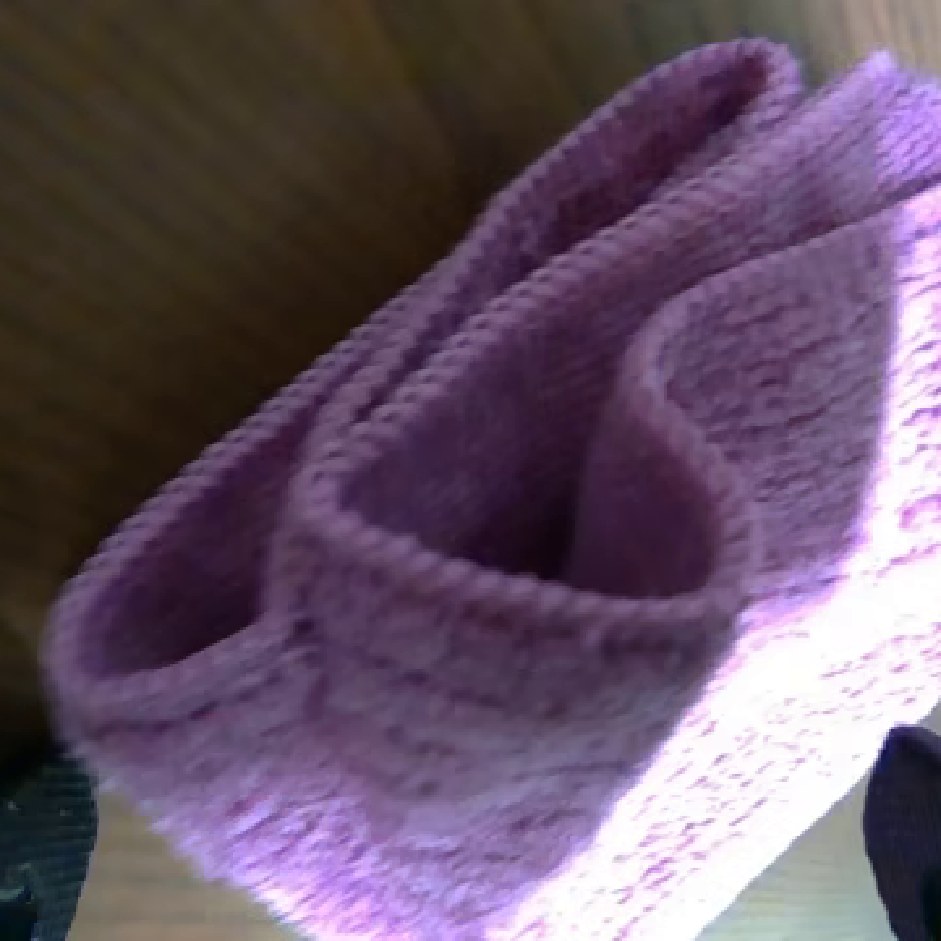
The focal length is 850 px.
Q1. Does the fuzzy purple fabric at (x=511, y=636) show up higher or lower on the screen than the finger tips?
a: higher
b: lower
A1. a

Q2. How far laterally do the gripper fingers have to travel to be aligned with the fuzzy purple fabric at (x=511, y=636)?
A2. Right: 0.5 centimeters

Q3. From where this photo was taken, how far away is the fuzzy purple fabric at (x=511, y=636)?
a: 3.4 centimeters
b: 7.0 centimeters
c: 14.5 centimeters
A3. b

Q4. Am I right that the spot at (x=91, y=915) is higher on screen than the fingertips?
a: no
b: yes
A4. a

